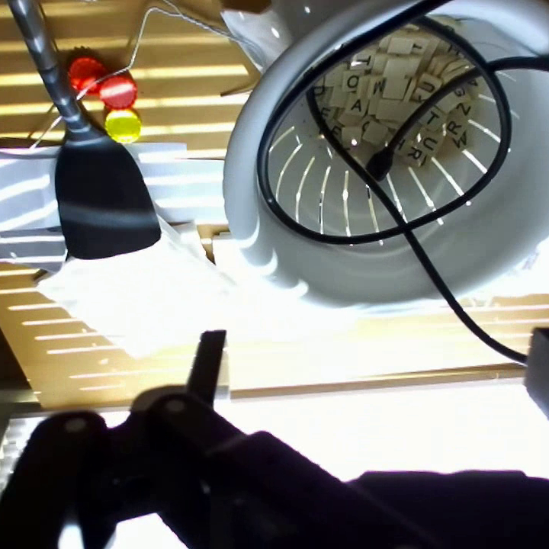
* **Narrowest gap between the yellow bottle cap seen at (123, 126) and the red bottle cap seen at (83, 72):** 0.02 metres
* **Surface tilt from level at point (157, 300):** 3°
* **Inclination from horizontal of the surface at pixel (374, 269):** 81°
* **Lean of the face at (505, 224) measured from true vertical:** 19°
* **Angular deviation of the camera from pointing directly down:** 42°
